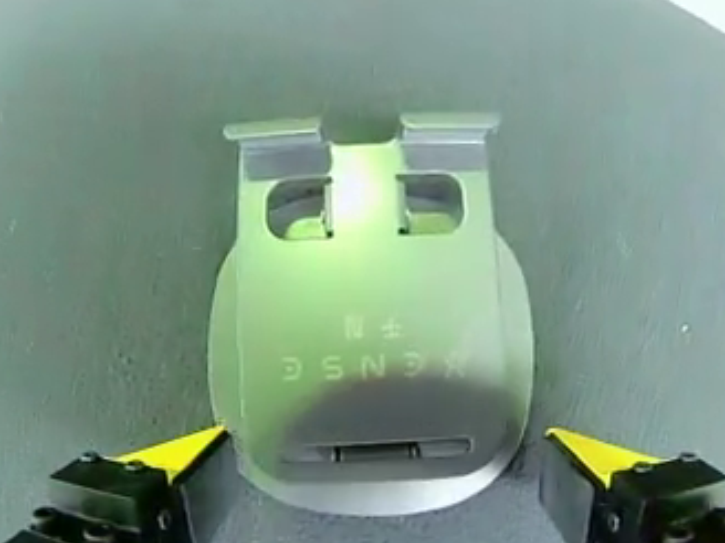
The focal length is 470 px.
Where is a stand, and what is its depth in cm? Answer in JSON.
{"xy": [370, 314], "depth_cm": 9.9}
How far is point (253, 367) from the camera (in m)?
0.097
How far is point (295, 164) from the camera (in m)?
0.102
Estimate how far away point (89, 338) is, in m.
0.113
